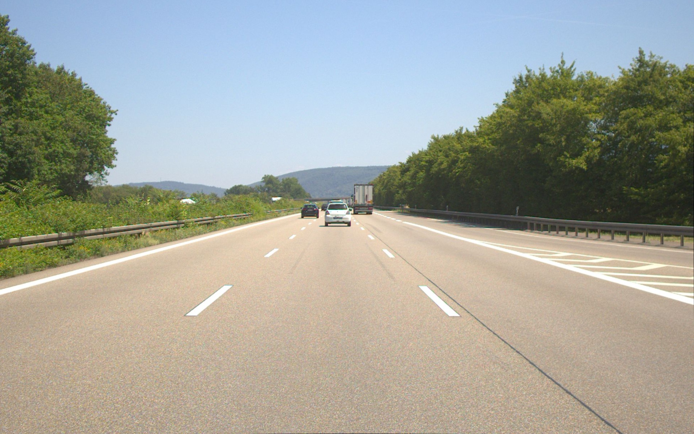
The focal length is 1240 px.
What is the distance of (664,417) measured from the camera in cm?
877

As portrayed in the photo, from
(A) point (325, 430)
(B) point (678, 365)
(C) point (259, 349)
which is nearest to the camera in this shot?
(A) point (325, 430)

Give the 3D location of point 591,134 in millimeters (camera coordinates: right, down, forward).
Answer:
(13917, -4364, 69765)

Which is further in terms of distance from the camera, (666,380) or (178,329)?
(178,329)

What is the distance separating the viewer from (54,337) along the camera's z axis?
1368cm

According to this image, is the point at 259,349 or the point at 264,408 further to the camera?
the point at 259,349

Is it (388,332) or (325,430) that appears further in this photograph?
(388,332)

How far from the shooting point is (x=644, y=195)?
209 feet

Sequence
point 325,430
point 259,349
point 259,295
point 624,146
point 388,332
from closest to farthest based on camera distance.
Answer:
1. point 325,430
2. point 259,349
3. point 388,332
4. point 259,295
5. point 624,146

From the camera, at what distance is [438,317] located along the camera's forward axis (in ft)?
53.5

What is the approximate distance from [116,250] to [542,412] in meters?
26.6

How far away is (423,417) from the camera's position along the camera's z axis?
29.0 feet

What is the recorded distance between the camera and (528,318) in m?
16.3

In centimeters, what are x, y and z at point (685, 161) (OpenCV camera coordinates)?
(1681, -249, 6114)

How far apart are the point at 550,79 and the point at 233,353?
6707 cm

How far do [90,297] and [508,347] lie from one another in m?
8.33

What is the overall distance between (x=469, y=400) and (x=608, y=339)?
4681mm

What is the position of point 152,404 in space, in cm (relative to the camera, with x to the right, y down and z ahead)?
(-144, 143, 930)

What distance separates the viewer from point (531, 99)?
7789 centimetres

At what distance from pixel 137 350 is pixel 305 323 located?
134 inches

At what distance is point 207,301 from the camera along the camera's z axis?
738 inches

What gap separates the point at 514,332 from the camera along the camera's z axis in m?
14.5

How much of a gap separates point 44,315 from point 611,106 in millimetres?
59132
